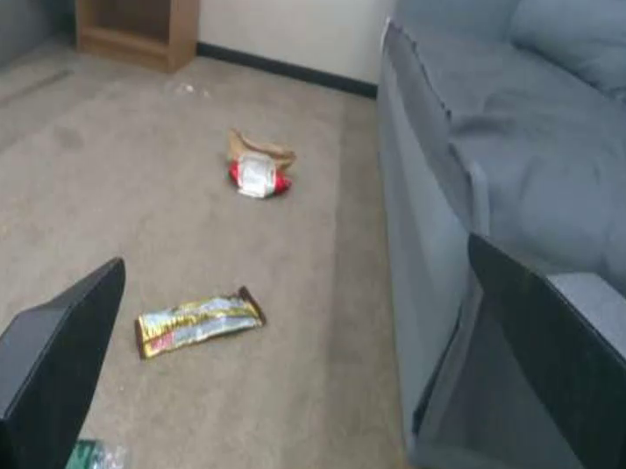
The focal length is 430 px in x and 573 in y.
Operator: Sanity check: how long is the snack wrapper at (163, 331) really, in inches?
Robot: ~8.1 inches.
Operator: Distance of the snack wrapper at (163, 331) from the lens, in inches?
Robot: ~25.5 inches.
